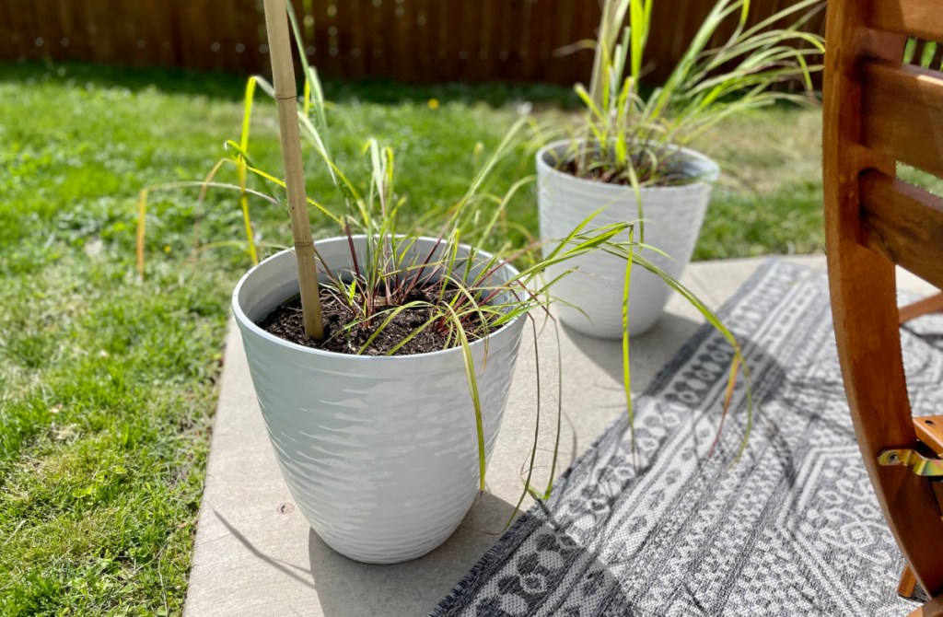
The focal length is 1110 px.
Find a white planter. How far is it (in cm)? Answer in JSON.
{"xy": [371, 424], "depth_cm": 136.3}
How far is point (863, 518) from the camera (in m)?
1.721
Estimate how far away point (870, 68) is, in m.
1.150
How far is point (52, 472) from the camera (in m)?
1.678
